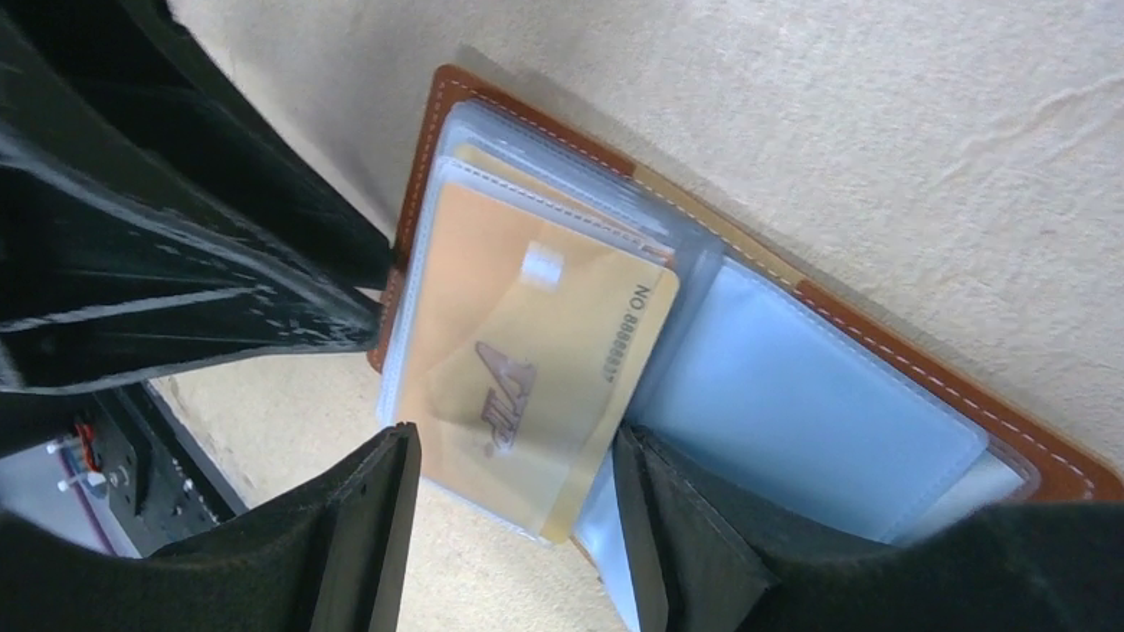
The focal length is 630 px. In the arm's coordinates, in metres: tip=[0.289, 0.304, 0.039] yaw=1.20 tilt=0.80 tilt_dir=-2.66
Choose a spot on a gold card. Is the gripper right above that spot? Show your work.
Gold card: at (541, 305)
Spot straight below the gripper: (523, 407)
Error right in the image ≈ 0.004 m
Error up in the image ≈ 0.027 m
Image right, in the arm's axes = (cos(yaw), sin(yaw)) = (cos(1.20), sin(1.20)) = (0.362, 0.932)
Image up, in the arm's axes = (-sin(yaw), cos(yaw)) = (-0.932, 0.362)
Move = error right × image right + error up × image up = 0.004 × (0.362, 0.932) + 0.027 × (-0.932, 0.362) = (-0.024, 0.014) m
New position = tip + move = (0.289, 0.304) + (-0.024, 0.014) = (0.265, 0.318) m
Distance to move = √((-0.024)² + 0.014²) = 0.028 m
Lined up (within 0.02 m)? 0.028 ≥ 0.02, so no
